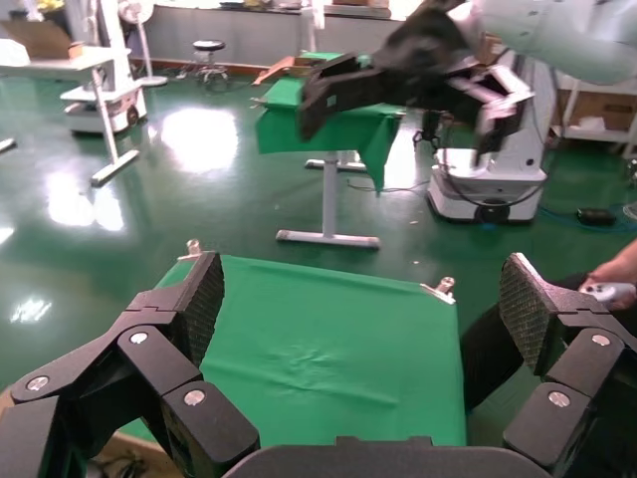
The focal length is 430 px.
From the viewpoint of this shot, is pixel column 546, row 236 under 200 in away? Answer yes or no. Yes.
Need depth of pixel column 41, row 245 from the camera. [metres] 2.157 m from the camera.
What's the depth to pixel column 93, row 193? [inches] Its depth is about 102.5 in.
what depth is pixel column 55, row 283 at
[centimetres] Roughly 192.7 cm from the viewpoint.
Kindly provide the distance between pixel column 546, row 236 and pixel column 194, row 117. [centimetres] It's about 293.0 cm.
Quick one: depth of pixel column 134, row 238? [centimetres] About 222.6 cm from the camera.
